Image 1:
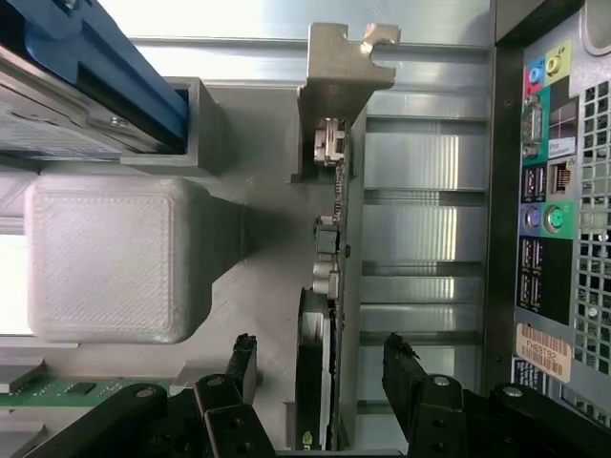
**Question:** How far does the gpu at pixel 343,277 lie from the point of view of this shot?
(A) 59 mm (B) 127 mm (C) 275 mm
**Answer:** B

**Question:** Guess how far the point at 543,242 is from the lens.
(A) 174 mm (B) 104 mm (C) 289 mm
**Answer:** A

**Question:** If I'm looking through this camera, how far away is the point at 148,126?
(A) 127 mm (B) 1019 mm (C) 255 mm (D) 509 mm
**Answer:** A

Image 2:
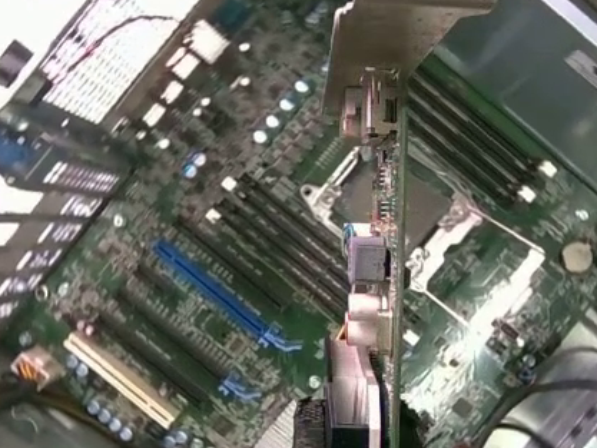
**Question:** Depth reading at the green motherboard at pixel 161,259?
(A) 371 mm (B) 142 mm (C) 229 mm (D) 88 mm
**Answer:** A

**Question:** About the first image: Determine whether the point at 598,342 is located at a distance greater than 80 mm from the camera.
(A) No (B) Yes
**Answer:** B

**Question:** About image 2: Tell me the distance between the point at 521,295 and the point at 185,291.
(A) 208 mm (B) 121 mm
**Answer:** A

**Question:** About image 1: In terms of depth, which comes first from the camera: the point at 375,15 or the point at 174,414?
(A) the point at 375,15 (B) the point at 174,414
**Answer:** B

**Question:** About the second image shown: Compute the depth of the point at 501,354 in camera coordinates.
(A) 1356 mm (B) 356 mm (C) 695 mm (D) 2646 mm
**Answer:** B

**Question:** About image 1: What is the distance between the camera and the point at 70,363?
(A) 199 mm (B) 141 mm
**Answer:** A

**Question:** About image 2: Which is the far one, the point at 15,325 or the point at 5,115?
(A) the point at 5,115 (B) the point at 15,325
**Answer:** B

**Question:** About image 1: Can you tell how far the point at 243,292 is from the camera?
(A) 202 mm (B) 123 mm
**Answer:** A

